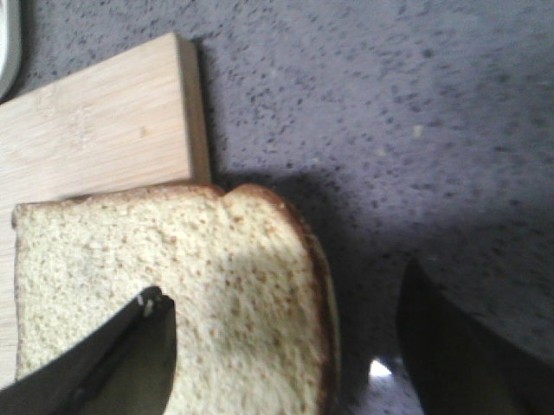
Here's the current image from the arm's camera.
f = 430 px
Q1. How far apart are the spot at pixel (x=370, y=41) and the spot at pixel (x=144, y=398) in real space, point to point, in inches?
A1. Looks like 5.8 inches.

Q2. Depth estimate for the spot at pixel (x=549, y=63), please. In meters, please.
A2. It's 0.144 meters away.

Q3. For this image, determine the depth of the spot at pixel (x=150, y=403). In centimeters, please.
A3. Somewhere near 9.8 centimeters.

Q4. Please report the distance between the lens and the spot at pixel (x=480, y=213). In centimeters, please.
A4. The camera is 14.7 centimeters from the spot at pixel (x=480, y=213).

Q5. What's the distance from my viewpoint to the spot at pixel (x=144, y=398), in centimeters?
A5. It's 9.5 centimeters away.

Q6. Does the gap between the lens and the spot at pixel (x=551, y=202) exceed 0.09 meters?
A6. Yes.

